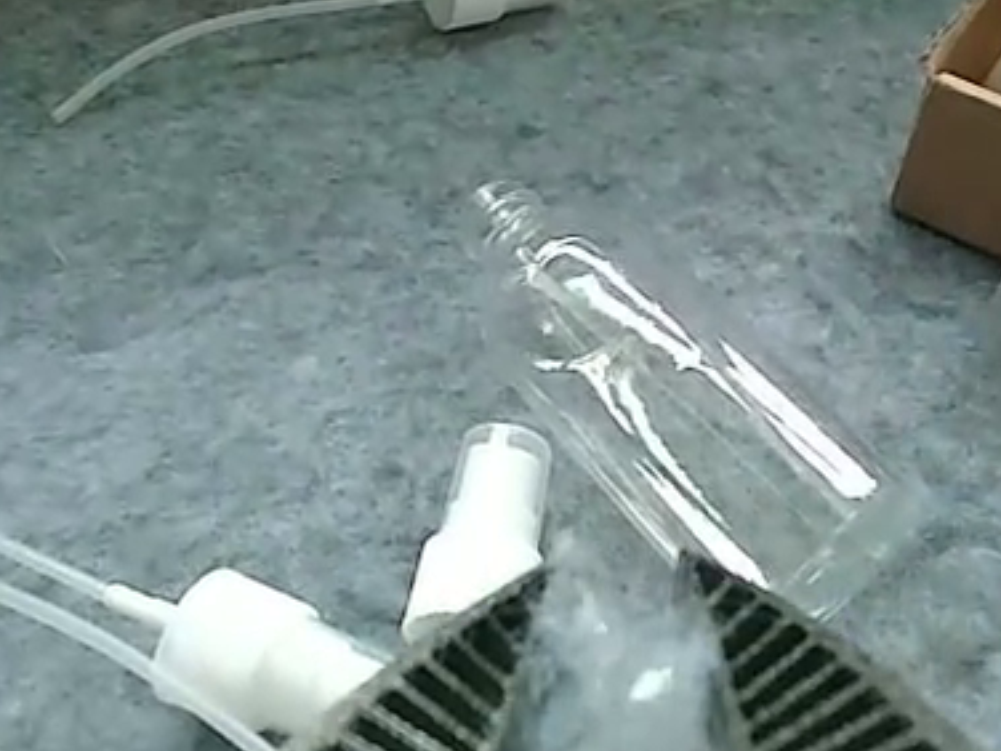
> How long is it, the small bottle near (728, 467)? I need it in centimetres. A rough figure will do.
11 centimetres
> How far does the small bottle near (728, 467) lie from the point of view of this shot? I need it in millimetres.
251 millimetres
